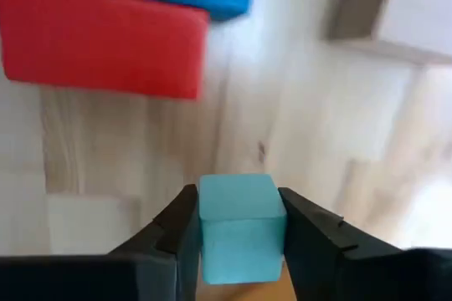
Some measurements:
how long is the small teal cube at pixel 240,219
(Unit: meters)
0.039 m.
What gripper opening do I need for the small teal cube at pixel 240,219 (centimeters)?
2.8 cm.
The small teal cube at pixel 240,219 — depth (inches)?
3.3 in.
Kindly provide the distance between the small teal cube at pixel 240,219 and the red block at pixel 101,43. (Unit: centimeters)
7.0 cm.
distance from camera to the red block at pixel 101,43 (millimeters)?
83 mm.
